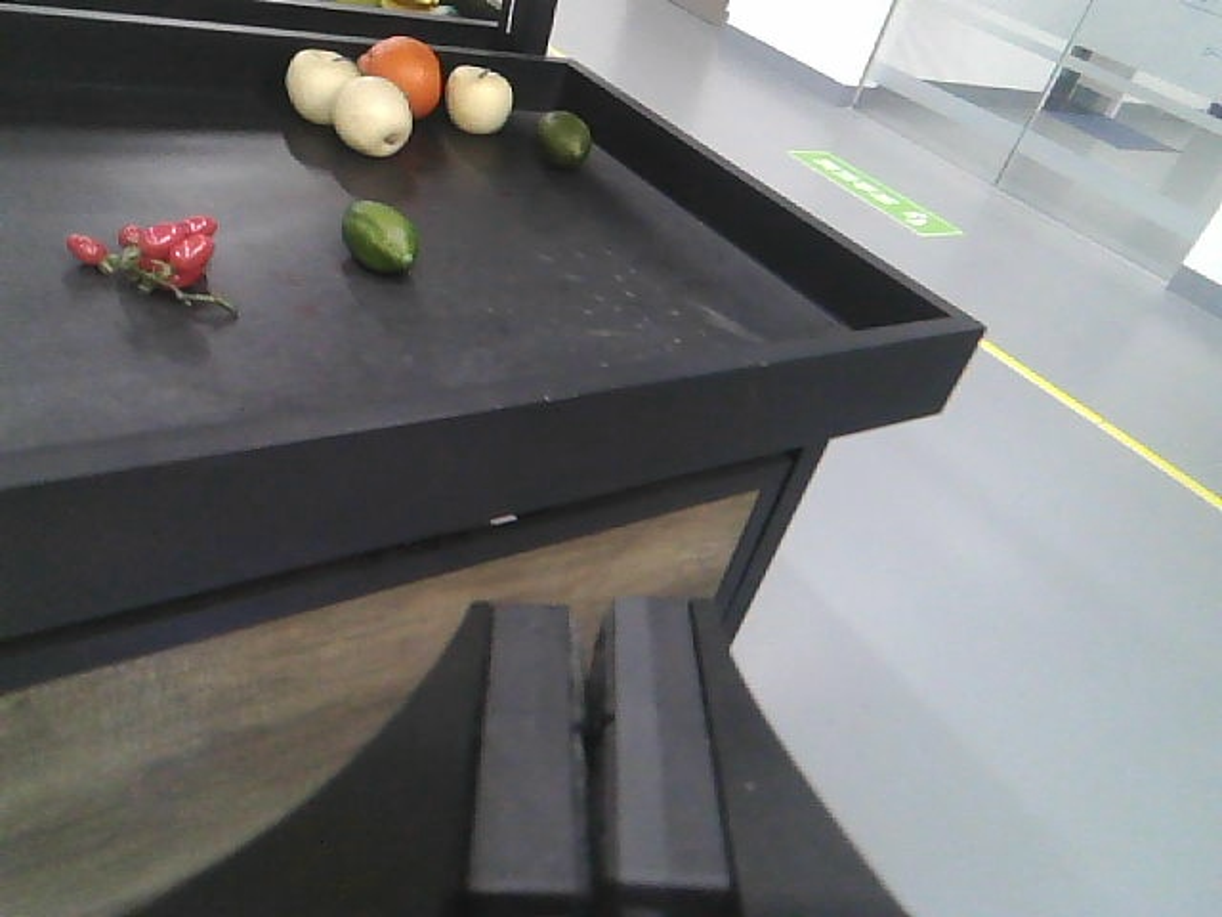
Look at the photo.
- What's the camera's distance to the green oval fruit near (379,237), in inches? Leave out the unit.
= 31.1
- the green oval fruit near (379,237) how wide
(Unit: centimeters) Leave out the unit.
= 6.3
